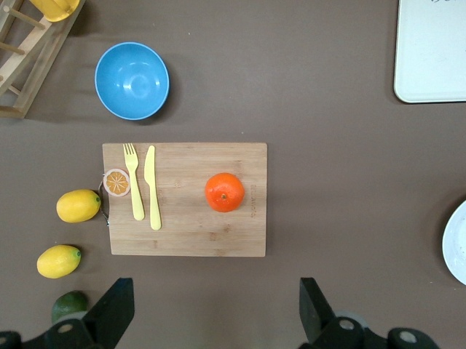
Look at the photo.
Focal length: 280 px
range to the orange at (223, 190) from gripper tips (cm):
36
